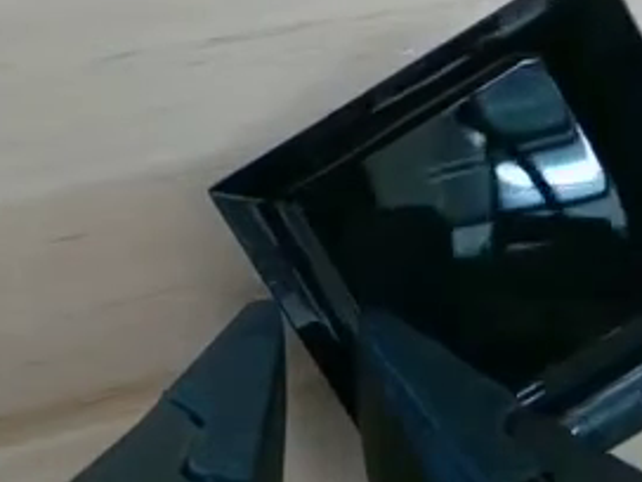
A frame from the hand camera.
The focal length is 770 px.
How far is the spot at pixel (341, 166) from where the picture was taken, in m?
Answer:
Somewhere near 0.107 m.
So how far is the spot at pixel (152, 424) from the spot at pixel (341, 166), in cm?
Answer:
Roughly 4.9 cm.
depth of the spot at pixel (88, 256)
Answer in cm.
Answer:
Somewhere near 11.3 cm.
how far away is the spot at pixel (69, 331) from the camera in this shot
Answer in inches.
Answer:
It's 4.4 in away.
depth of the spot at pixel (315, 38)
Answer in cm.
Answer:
I'd say 12.1 cm.
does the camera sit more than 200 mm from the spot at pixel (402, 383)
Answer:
No
